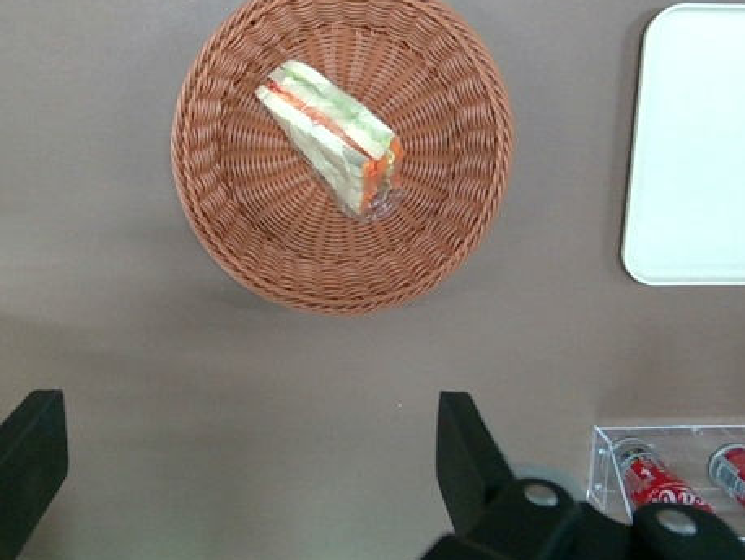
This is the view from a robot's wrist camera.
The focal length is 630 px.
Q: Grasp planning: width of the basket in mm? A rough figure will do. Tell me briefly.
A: Roughly 287 millimeters.
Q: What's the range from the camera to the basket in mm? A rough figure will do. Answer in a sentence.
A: The basket sits about 574 millimeters away.
